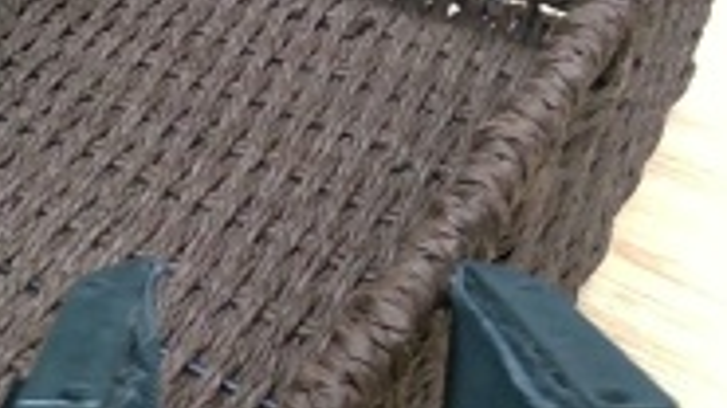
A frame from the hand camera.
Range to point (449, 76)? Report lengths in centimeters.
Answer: I'd estimate 30.3 cm.
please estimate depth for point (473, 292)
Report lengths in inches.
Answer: I'd estimate 3.8 in.
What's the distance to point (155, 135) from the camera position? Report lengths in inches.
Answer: Roughly 11.0 in.
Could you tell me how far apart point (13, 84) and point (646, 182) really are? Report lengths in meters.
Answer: I'd say 0.217 m.
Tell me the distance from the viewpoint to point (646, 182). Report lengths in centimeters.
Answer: Depth: 29.1 cm.
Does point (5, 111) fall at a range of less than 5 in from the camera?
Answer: no
